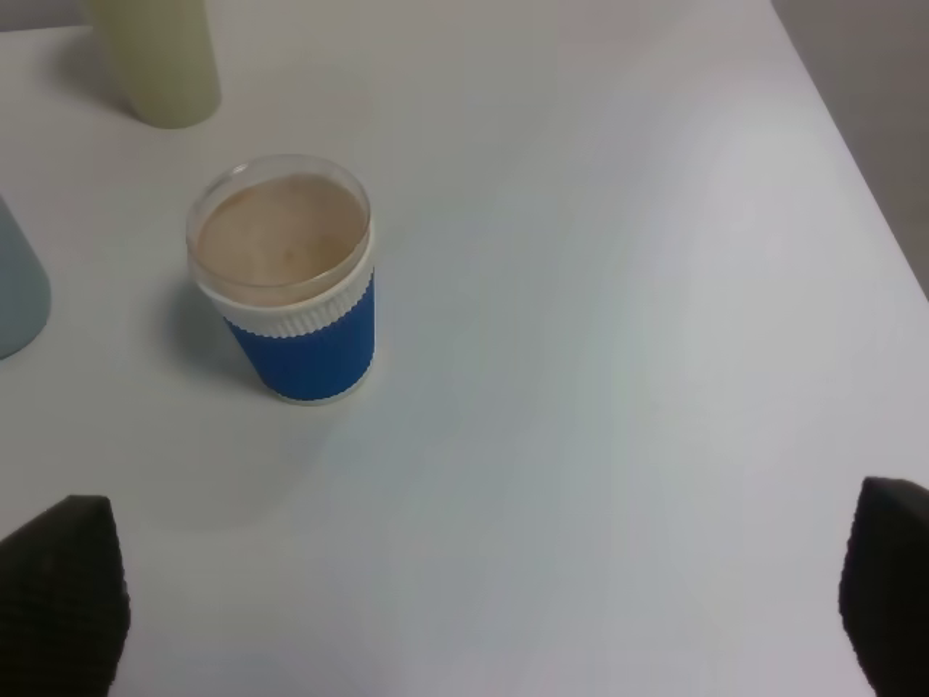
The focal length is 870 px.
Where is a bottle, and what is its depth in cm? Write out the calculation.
Pixel: (156, 39)
Edges: (113, 67), (212, 49)
Span in the image = √((212 − 113)² + (67 − 49)²) = 101 px
Physical span ≈ 5.4 cm
Distance = focal length × physical span ÷ span in the image = 870 × 5.4 ÷ 101 = 46.5 cm
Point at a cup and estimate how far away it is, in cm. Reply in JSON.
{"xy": [305, 333], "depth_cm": 34.5}
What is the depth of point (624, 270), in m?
0.45
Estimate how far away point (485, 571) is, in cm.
34.9
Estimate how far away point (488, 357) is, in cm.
41.5
